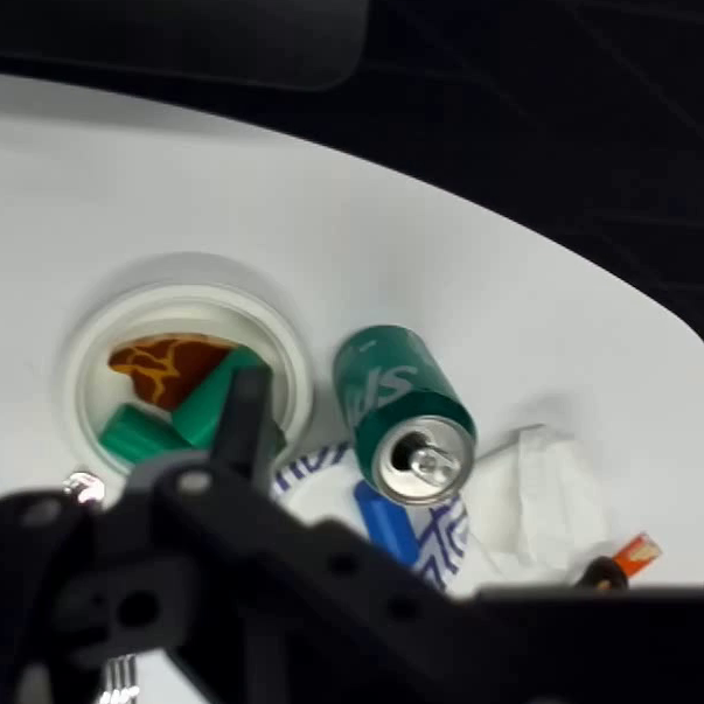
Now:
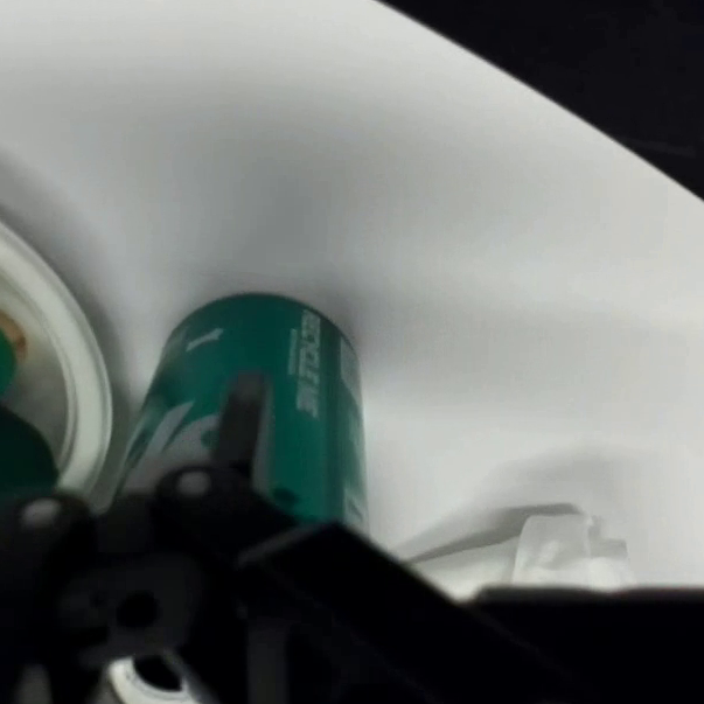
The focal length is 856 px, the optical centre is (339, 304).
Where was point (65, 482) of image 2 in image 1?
[287, 437]
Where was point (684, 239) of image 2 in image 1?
[579, 275]
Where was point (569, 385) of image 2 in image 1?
[535, 356]
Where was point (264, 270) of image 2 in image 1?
[381, 313]
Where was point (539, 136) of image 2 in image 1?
[506, 233]
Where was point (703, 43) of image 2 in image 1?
[576, 148]
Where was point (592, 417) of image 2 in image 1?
[548, 372]
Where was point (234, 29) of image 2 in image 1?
[364, 201]
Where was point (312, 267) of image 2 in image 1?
[404, 309]
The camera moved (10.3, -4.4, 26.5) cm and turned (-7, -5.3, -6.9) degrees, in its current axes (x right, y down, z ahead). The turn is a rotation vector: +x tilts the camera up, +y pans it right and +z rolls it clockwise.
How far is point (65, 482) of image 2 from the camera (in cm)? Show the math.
Same point in image 1: (287, 437)
Lens distortion: small
Without the rotation = (287, 437) rotated by (7, 5.3, 6.9) degrees = (357, 329)
Disparity in x = 357 - 65 = 292 px
Pixels from centre = 357 - 339 = 18 px
Depth = (focal length × move right - pixels from centre × move ahead) / disparity = (856 × 10.3 - 18 × 26.5) / 292 = (8816.8 - 477) / 292 = 8339.8 / 292 = 28.6 cm
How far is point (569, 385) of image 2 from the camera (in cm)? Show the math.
Same point in image 1: (535, 356)
Lens distortion: small
Without the rotation = (535, 356) rotated by (7, 5.3, 6.9) degrees = (618, 280)
Disparity in y = 280 - 385 = -105 px
Pixels from centre = 280 - 304 = -24 px
Depth = (focal length × move down - pixels from centre × move ahead) / disparity = (856 × (-4.4) - (-24) × 26.5) / (-105) = (-3766.4 - (-636)) / (-105) = -3130.4 / (-105) = 29.8 cm
